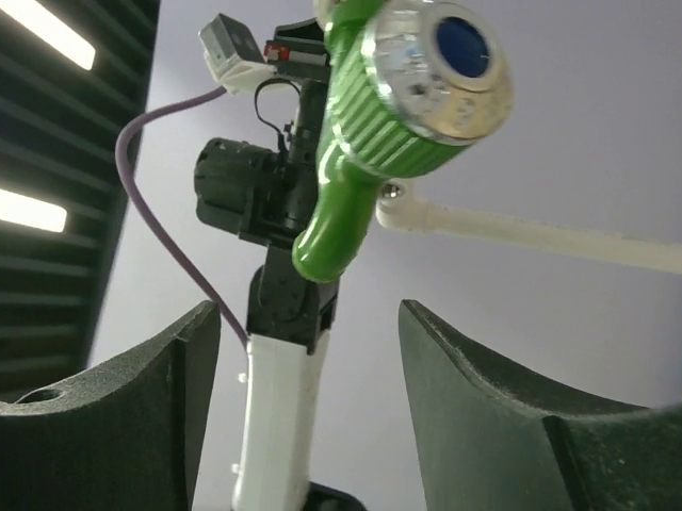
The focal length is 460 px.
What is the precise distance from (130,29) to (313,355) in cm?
250.5

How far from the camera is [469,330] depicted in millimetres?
694

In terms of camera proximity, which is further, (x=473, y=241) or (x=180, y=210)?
(x=180, y=210)

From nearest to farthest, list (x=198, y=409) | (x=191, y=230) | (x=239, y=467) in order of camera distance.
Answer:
(x=198, y=409), (x=239, y=467), (x=191, y=230)

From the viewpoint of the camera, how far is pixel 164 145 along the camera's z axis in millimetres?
805

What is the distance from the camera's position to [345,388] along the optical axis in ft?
2.37

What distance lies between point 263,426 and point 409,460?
0.40m

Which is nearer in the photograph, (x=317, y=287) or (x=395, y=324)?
(x=317, y=287)

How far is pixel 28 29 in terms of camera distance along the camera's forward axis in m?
1.75

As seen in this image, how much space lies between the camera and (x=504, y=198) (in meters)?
0.70

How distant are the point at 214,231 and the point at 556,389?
737 mm

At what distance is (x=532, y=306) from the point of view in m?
0.68

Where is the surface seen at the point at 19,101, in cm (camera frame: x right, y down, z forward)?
(-130.4, -62.6, 179.5)

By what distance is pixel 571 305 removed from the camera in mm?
670

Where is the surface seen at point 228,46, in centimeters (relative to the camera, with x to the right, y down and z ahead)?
(-8.5, -15.7, 34.3)

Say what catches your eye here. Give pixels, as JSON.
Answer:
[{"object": "green faucet", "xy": [354, 148]}]

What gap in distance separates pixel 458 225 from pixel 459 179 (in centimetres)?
31.7

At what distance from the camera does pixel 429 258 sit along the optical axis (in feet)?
2.35
